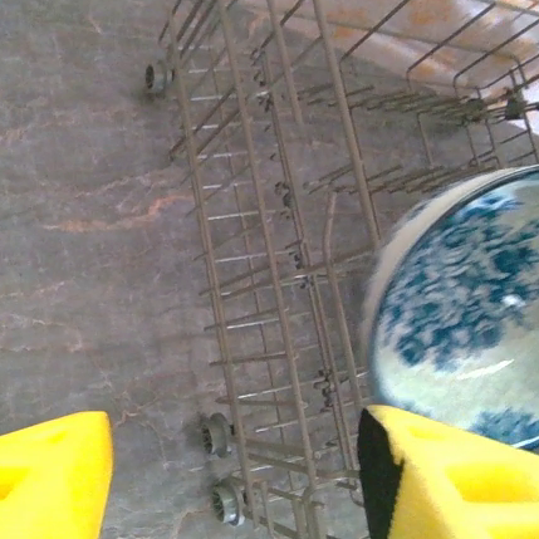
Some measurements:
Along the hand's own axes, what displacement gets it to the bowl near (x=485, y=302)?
110 mm to the right, 42 mm down, 117 mm forward
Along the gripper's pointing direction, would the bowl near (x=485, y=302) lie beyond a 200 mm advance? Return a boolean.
False
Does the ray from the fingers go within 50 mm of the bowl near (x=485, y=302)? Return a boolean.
False
